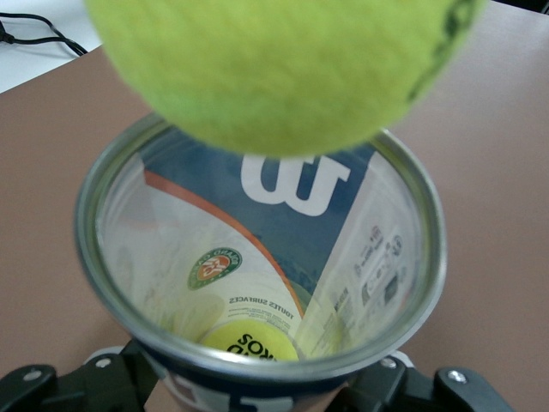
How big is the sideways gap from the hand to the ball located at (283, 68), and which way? Right 1.2 cm
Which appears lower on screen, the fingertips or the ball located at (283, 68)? The fingertips
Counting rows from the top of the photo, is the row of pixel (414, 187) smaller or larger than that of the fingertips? Smaller
